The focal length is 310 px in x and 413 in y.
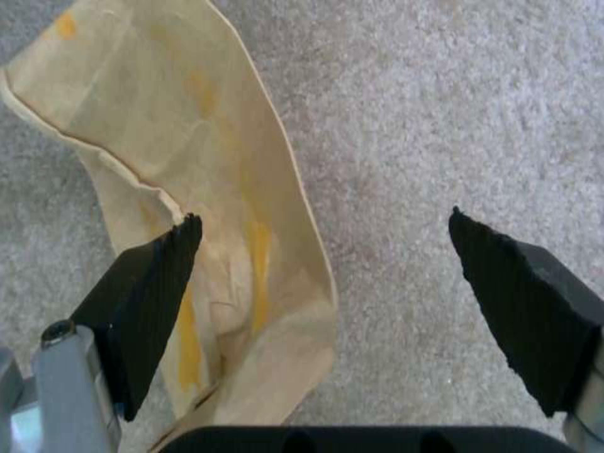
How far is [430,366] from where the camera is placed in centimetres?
15.9

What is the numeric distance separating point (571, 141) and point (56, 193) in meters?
0.310

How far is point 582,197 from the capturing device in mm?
168

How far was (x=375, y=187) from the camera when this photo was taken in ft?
0.585

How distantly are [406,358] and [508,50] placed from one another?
0.152 metres

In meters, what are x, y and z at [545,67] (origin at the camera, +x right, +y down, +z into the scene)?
(0.145, -0.070, 0.180)

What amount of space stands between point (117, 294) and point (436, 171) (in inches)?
6.53

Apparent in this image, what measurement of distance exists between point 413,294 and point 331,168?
0.235ft

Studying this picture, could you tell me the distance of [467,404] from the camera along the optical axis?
6.11 inches

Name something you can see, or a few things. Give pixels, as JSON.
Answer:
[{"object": "brown paper bag", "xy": [207, 189]}]

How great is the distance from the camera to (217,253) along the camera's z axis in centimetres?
16.5

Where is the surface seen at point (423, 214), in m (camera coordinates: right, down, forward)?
(0.069, -0.004, 0.175)

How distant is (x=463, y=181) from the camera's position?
0.176 metres

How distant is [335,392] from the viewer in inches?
6.31

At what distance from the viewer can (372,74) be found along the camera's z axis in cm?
18.9
